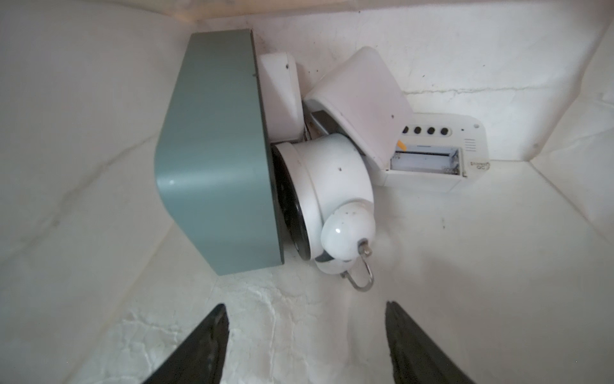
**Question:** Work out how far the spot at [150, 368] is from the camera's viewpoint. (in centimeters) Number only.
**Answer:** 16.5

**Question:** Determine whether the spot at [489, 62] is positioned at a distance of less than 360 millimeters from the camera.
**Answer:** yep

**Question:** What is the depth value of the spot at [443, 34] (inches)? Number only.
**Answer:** 5.7

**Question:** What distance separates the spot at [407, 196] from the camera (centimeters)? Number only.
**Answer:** 18.8

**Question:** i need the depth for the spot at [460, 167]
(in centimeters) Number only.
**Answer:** 16.6

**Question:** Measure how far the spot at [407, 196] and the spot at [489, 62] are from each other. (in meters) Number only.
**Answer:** 0.104

